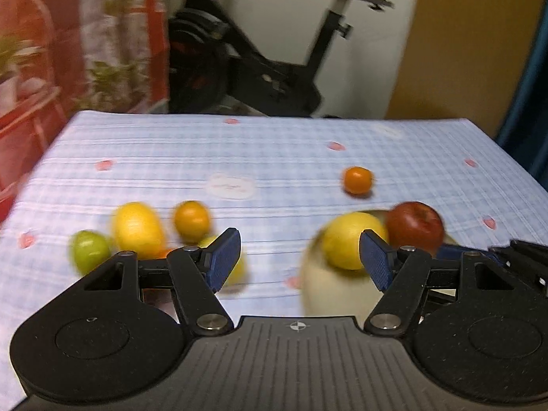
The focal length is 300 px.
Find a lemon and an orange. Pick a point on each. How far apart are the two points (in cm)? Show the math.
Lemon: pixel (137, 228), depth ~ 20.3 cm
Orange: pixel (192, 220), depth ~ 23.7 cm
Difference in the image plane ~ 3.6 cm
Depth difference = 23.7 - 20.3 = 3.4 cm
Distance = sqrt(difference in the image plane**2 + depth difference**2) = sqrt(3.6**2 + 3.4**2) = 5.0 cm
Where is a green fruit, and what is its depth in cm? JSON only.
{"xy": [89, 249], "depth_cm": 18.5}
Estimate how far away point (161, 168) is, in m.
0.33
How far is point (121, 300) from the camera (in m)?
0.06
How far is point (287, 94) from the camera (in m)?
1.01
